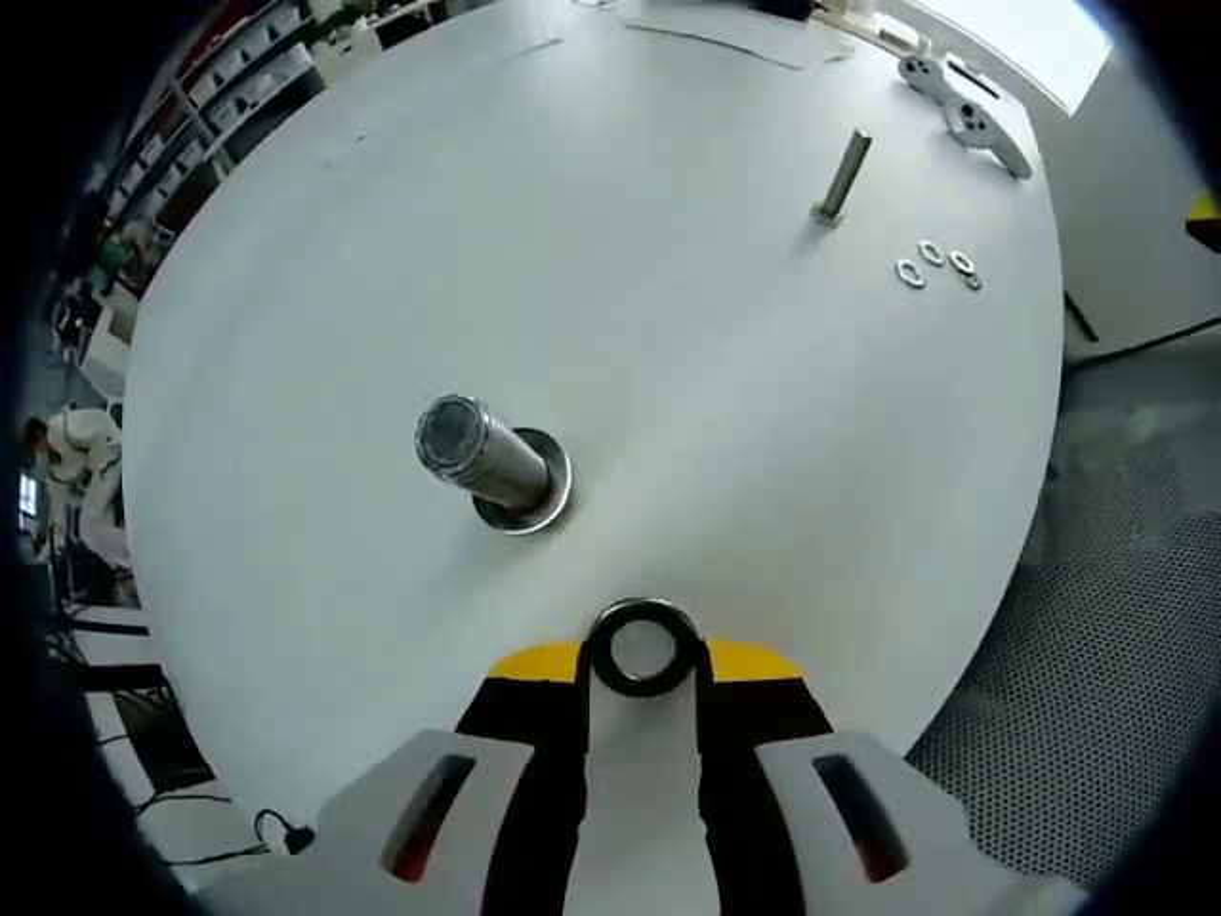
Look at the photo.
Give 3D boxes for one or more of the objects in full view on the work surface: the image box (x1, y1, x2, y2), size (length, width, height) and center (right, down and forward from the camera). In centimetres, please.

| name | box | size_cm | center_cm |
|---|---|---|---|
| metal bolt | [416, 395, 549, 511] | [2.1, 1.8, 6.7] | [-3.0, 0.4, 11.4] |

